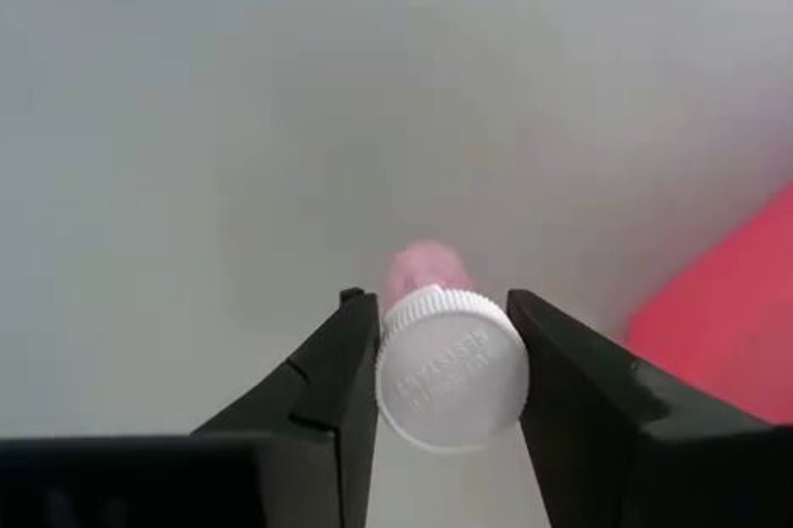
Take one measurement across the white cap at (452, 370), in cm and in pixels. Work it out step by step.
Real size ≈ 2.7 cm
Endpoints: (452, 290), (452, 452)
Apparent size = 452 - 290 = 162 px
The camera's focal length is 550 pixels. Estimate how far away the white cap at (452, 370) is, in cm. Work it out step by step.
Distance from the camera = focal length * real size / apparent size = 550 * 2.7 / 162 = 9.2 cm
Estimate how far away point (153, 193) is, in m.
0.215
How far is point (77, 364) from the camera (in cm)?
21.6
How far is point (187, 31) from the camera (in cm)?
21.3
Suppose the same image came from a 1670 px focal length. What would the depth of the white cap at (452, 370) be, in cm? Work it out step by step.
Distance from the camera = focal length * real size / apparent size = 1670 * 2.7 / 162 = 27.8 cm
